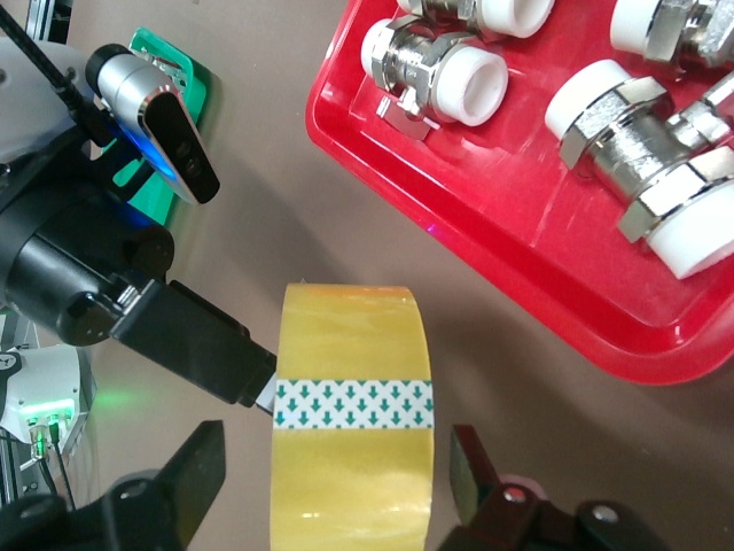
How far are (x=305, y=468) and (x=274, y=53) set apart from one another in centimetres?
44.4

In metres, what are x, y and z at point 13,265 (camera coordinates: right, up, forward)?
(-0.155, 0.005, 0.191)

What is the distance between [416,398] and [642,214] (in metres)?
0.123

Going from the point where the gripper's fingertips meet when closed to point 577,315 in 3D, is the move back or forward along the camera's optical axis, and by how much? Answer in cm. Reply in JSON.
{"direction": "forward", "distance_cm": 5.1}

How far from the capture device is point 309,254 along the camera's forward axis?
1.323 ft

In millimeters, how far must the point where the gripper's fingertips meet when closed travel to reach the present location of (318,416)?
25

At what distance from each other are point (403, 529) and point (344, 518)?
0.064 feet

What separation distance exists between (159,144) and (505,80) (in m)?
0.201

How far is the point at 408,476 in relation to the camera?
0.142 meters

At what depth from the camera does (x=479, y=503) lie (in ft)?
0.370

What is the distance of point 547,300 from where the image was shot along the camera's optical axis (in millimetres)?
223

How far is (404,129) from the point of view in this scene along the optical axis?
1.015 feet

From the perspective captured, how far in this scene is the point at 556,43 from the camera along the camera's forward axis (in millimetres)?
260

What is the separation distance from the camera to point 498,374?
27.2 cm

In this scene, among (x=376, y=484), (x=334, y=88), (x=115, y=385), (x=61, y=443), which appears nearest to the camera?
(x=376, y=484)

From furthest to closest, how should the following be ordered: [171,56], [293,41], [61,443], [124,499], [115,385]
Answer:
[61,443], [115,385], [171,56], [293,41], [124,499]

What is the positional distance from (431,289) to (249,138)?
295 millimetres

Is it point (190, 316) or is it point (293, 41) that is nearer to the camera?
point (190, 316)

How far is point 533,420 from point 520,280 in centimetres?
8.5

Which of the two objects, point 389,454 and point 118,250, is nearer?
point 389,454

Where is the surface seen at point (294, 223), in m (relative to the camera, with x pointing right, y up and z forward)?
(-0.072, 0.051, 0.421)

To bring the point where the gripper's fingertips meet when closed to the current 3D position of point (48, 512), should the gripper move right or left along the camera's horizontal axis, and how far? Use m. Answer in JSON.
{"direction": "left", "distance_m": 0.063}

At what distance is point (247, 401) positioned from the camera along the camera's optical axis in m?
0.229

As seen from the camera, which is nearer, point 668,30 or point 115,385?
point 668,30

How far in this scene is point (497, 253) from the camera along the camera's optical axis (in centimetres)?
25.1

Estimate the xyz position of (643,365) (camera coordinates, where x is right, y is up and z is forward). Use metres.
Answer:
(0.120, -0.039, 0.192)

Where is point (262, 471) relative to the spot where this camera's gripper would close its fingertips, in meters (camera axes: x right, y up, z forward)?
(-0.095, -0.130, 0.268)
